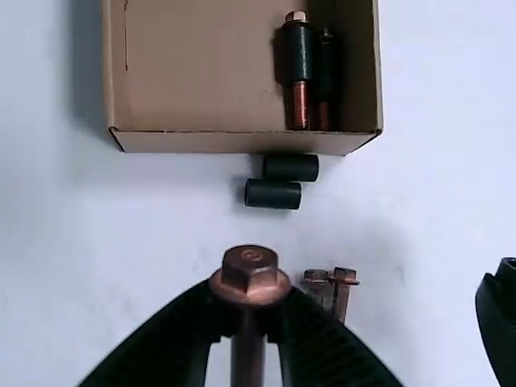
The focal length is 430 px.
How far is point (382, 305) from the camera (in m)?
0.300
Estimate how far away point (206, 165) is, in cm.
28.8
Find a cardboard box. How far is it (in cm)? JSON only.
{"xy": [192, 86], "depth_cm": 30.1}
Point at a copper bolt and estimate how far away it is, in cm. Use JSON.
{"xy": [344, 276], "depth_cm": 27.7}
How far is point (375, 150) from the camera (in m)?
0.313
